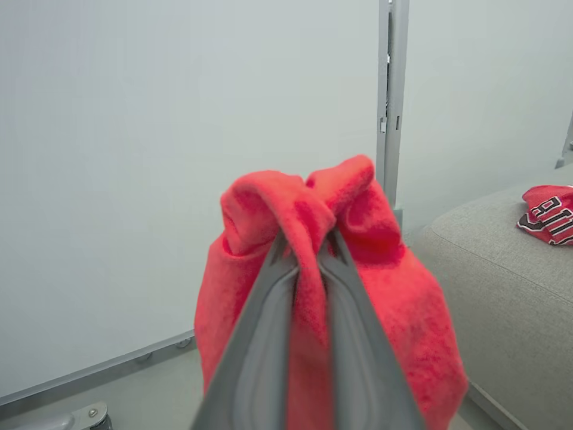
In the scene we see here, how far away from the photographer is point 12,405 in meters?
0.594

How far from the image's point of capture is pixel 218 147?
0.560 m

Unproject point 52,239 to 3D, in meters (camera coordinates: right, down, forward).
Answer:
(-0.397, 0.041, 0.503)

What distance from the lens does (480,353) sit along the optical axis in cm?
44.1

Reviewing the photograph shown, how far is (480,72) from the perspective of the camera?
2.502 ft

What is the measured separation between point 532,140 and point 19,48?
1409 mm

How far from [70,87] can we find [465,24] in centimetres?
86.4

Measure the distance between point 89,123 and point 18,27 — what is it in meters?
0.147

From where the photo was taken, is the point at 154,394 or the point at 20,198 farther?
the point at 154,394

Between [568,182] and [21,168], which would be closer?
[21,168]

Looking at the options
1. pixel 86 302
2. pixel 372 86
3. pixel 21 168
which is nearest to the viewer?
pixel 21 168

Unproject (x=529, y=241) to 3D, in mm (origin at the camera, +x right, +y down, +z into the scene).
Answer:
(373, 41, 424)

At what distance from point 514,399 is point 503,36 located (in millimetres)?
887

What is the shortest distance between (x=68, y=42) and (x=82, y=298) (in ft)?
1.441

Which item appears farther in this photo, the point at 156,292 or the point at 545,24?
the point at 545,24

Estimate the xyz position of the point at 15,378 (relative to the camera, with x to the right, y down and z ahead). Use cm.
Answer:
(-52.0, 31.5, 56.1)

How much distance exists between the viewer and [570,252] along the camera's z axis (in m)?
0.384

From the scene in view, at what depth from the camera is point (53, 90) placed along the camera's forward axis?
42.3cm

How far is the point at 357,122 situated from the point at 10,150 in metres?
0.640

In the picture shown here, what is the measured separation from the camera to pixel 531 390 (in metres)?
0.376

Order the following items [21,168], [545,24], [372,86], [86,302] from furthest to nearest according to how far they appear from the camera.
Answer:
[545,24]
[372,86]
[86,302]
[21,168]

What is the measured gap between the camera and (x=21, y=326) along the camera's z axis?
0.533 m

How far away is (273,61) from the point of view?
0.536m
